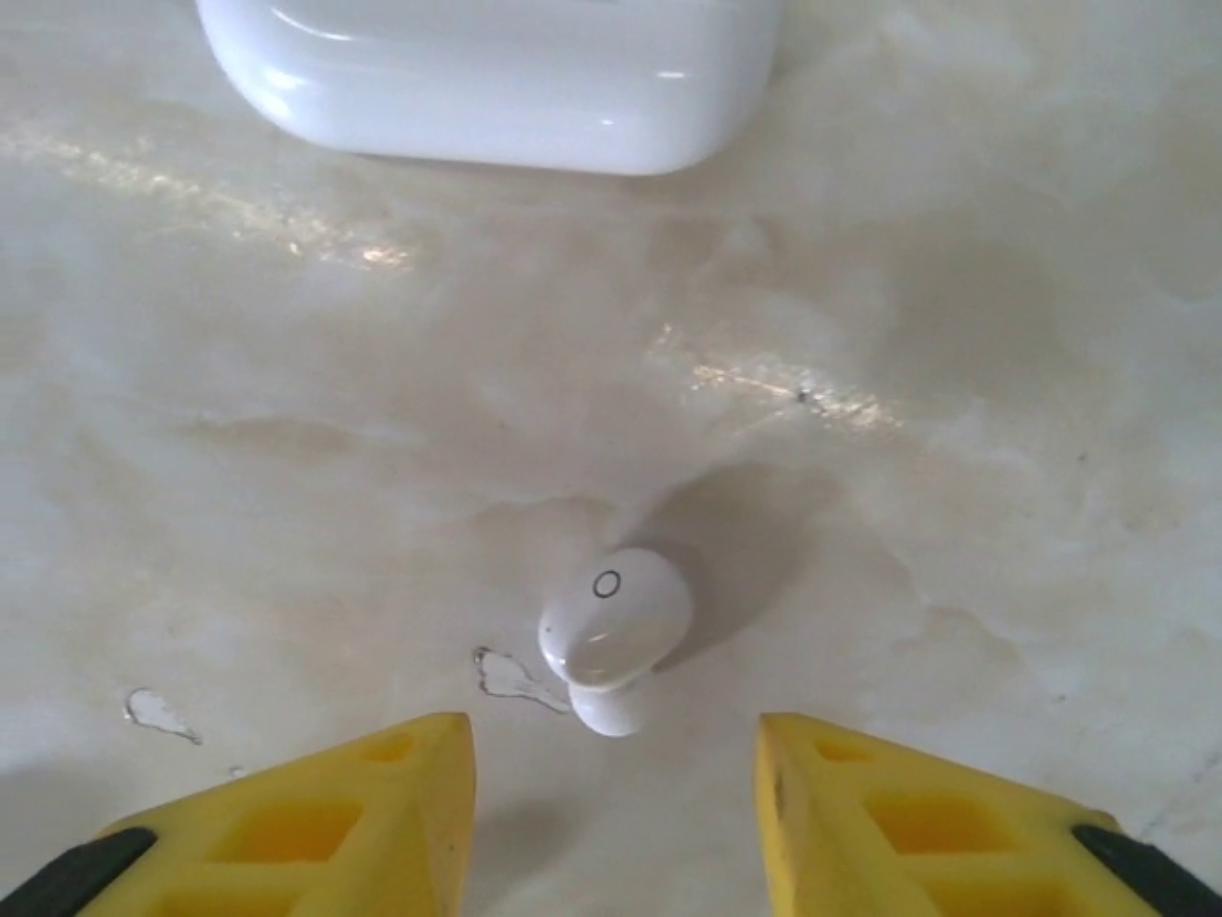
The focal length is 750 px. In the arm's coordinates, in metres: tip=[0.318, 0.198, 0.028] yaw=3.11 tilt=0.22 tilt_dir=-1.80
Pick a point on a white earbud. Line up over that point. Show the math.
White earbud: pixel (611, 621)
Where the gripper would land: (609, 671)
Error right in the picture ≈ 0.000 m
Error up in the picture ≈ 0.008 m
Picture right, in the arm's axes = (cos(yaw), sin(yaw)) = (cos(3.11), sin(3.11)) = (-1.000, 0.032)
Picture up, in the arm's axes = (-sin(yaw), cos(yaw)) = (-0.032, -1.000)
Move = error right × picture right + error up × picture up = 0.000 × (-1.000, 0.032) + 0.008 × (-0.032, -1.000) = (0.000, -0.008) m
Target = tip + move = (0.318, 0.198) + (0.000, -0.008) = (0.318, 0.190) m
Distance to move = √(0.000² + (-0.008)²) = 0.008 m
Already lined up (within 0.02 m)? 0.008 < 0.02, so yes
